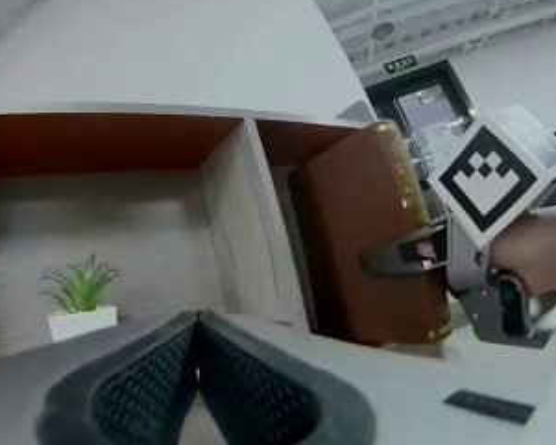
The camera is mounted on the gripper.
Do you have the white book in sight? Nope
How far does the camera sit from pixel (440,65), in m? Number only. 3.00
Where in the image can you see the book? (372,233)
